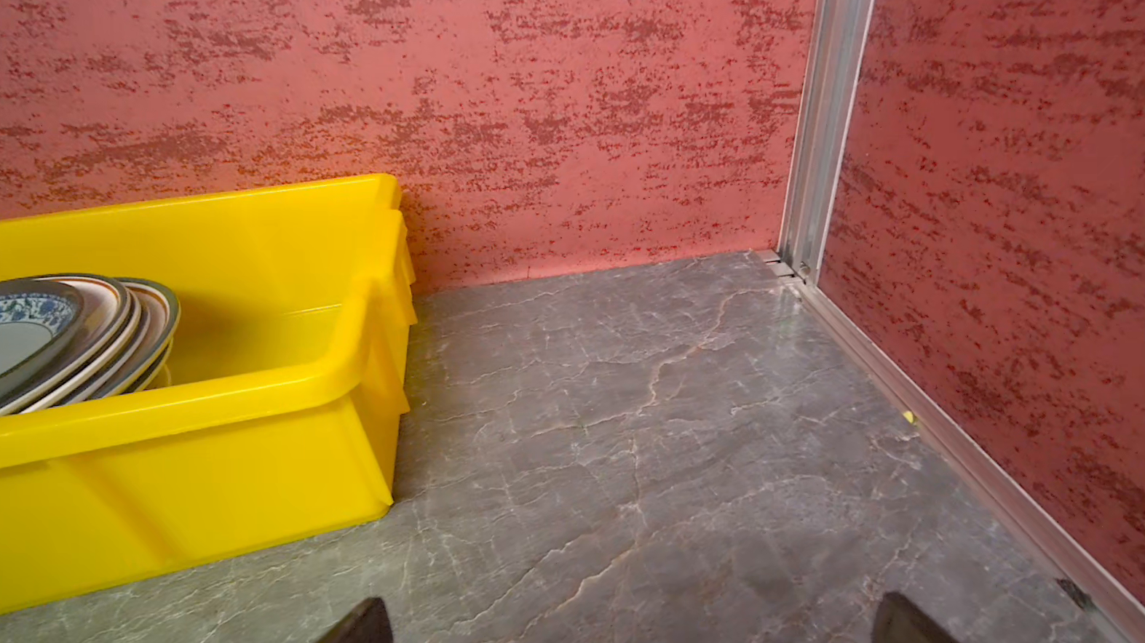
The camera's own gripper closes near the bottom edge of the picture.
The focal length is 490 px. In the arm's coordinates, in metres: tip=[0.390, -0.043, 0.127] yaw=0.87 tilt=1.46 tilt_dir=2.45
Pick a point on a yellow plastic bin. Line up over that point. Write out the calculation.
Yellow plastic bin: at (89, 495)
Spot straight below the gripper: below the image
Offset right in the image ~ -0.213 m
Offset up in the image ~ 0.078 m
Image right, in the arm's axes = (cos(yaw), sin(yaw)) = (cos(0.87), sin(0.87)) = (0.645, 0.764)
Image up, in the arm's axes = (-sin(yaw), cos(yaw)) = (-0.764, 0.645)
Move = offset right * image right + offset up * image up = -0.213 * (0.645, 0.764) + 0.078 * (-0.764, 0.645) = (-0.197, -0.112) m
Target = tip + move = (0.390, -0.043) + (-0.197, -0.112) = (0.193, -0.155) m
Distance to move = sqrt((-0.197)**2 + (-0.112)**2) = 0.227 m
Lined up to begin with (within 0.02 m)? 0.227 >= 0.02, so no
